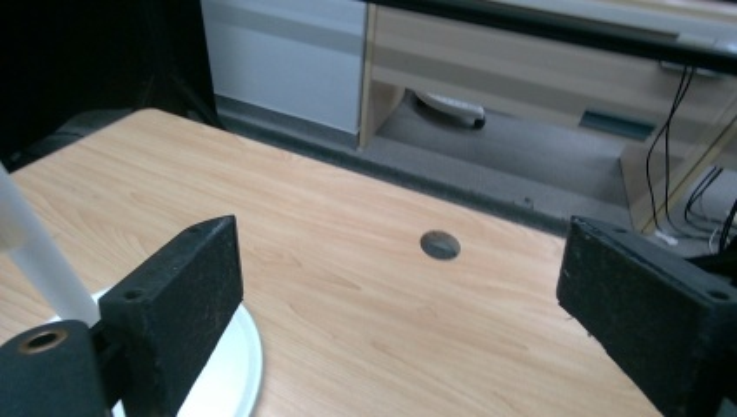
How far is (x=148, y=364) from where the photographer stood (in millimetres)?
62

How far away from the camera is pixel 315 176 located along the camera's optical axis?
0.543 meters

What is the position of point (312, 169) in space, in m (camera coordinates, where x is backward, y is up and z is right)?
(-0.556, 0.057, -0.082)

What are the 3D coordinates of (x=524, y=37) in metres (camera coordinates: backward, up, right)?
(-1.189, 0.541, 0.495)

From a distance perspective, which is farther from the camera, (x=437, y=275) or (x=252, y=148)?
(x=252, y=148)

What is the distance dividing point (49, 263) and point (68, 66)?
1.656 metres

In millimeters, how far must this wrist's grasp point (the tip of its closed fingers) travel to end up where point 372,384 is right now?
263

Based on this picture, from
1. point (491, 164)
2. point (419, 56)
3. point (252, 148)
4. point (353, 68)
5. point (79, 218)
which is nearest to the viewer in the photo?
point (79, 218)

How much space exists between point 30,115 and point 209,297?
1.780m

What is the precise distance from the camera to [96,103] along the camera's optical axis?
157.4 cm

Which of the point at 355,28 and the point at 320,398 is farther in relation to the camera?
the point at 355,28

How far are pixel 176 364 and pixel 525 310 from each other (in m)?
0.400

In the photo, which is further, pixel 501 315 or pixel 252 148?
pixel 252 148

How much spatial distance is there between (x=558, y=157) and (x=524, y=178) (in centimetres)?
29.9

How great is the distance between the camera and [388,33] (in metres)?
1.346

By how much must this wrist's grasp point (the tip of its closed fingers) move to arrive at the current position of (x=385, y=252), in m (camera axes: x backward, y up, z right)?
(-0.335, -0.046, 0.011)

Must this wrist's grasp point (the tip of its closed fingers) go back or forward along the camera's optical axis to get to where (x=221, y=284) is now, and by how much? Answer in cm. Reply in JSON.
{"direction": "back", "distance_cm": 2.6}

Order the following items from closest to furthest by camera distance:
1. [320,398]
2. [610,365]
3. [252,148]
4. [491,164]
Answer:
[320,398] < [610,365] < [252,148] < [491,164]

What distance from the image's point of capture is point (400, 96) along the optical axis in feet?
6.584

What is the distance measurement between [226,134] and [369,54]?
37.67 inches

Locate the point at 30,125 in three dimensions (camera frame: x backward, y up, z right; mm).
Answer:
(-1365, 299, -1228)

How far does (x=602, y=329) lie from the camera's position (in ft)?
0.270

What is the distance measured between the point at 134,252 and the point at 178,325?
0.412 metres

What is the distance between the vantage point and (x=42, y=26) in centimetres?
130.0

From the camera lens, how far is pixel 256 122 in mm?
1771

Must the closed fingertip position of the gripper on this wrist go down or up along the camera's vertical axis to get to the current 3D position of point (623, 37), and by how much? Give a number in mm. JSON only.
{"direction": "up", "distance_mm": 426}

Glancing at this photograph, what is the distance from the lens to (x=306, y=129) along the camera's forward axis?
5.631 ft
